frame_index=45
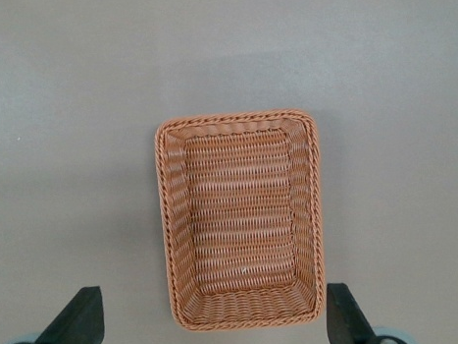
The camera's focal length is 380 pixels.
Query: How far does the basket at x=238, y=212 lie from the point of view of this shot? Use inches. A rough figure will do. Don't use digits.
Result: Twenty-five inches
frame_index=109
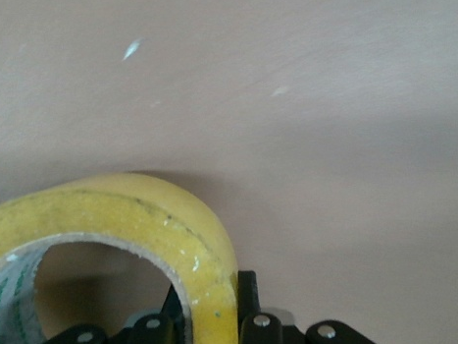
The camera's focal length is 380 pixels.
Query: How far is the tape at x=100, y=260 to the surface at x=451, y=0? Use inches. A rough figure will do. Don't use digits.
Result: Eight inches
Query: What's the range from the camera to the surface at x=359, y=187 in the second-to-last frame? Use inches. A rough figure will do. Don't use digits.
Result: Twenty-five inches
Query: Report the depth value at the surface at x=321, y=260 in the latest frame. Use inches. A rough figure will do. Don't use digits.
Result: Seven inches
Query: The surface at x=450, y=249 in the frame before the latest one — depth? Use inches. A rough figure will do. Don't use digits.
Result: Twenty-five inches
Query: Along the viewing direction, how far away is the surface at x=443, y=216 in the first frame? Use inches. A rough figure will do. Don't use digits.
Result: Twenty-five inches
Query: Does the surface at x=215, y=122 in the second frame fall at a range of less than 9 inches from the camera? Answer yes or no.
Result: Yes
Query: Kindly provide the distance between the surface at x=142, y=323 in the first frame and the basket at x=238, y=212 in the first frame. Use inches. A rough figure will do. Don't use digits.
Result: Ten inches
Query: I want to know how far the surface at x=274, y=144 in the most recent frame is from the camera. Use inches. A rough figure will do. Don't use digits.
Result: Seven inches
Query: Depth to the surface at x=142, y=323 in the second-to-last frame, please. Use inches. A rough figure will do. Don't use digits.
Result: Twenty-seven inches
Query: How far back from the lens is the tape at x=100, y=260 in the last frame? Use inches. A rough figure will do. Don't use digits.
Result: Seven inches
